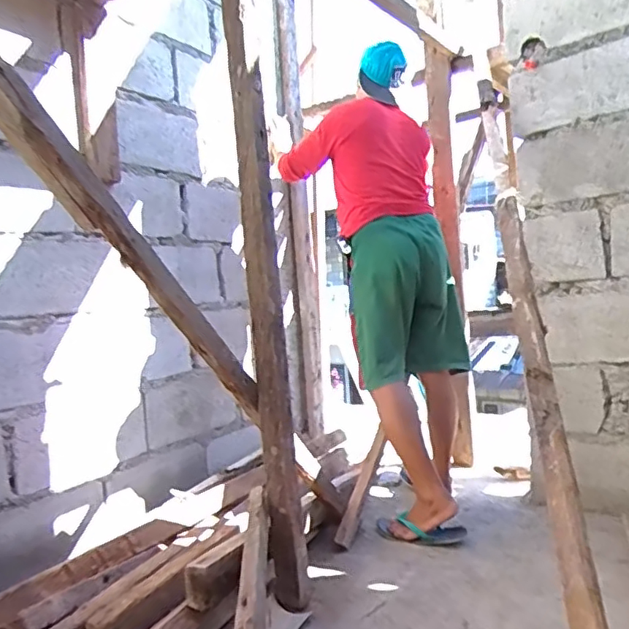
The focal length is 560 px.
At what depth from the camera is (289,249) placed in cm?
239.1

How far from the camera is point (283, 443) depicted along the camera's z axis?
4.107 feet

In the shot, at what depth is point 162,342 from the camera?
1.87 m

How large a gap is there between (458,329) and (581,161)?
2.082ft

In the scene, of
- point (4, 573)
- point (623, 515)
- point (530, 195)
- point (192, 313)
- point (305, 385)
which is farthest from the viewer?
point (305, 385)

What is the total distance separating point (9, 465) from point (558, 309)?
1.61 meters

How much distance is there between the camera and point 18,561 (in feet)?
4.75

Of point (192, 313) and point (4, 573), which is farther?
point (4, 573)

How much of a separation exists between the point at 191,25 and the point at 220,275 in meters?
1.02

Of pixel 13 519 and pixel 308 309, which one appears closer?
pixel 13 519

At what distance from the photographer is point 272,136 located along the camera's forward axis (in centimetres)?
232.6

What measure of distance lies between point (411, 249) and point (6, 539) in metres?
1.38

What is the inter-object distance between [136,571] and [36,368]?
1.951 ft

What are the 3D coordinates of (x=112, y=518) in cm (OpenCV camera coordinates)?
(-59.1, 59.6, 164.0)

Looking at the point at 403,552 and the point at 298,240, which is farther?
the point at 298,240

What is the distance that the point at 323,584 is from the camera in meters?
1.41

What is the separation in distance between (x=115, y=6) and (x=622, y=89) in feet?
5.61

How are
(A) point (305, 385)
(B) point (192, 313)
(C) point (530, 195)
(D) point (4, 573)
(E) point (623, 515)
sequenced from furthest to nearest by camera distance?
(A) point (305, 385)
(C) point (530, 195)
(E) point (623, 515)
(D) point (4, 573)
(B) point (192, 313)

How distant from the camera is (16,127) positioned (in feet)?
3.21

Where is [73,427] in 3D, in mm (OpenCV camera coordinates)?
(-682, 318, 1579)

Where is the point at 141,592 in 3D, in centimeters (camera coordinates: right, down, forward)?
(-34.9, 55.7, 113.0)

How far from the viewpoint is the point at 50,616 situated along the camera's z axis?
111.2 centimetres

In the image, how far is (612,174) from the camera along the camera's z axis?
162.9 cm
